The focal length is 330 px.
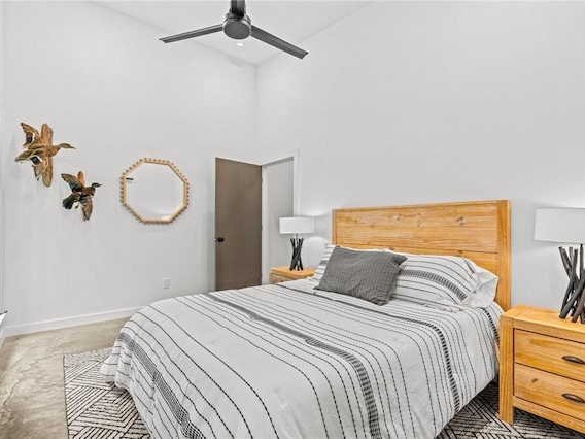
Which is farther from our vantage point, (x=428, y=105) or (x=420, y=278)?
(x=428, y=105)

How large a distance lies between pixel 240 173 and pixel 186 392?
11.7 ft

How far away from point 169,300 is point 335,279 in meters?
1.20

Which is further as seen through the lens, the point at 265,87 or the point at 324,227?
the point at 265,87

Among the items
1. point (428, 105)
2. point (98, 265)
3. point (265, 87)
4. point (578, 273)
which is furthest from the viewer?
point (265, 87)

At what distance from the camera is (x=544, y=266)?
2316 millimetres

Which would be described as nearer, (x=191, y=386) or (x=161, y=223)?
(x=191, y=386)

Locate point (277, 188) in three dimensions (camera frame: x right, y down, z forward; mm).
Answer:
(-258, -523, 5572)

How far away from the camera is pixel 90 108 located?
141 inches

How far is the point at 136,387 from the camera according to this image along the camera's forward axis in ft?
5.75

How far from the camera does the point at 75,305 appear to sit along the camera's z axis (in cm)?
346

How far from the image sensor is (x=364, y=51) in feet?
11.5

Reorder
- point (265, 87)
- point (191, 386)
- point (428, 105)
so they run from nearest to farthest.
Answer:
point (191, 386) < point (428, 105) < point (265, 87)

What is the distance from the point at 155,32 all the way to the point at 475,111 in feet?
12.2

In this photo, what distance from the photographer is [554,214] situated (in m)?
1.94

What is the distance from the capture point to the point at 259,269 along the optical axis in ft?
15.8

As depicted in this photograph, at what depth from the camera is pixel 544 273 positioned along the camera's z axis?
2.31m

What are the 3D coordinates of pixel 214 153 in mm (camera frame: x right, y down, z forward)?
(-1085, -920, 4589)

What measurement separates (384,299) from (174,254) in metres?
2.87

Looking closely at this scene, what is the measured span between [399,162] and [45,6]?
12.8 feet

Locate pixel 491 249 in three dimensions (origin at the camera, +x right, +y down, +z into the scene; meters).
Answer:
(1.45, 0.22, 2.50)

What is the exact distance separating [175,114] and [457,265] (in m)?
3.63

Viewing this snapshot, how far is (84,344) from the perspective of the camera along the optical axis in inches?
115
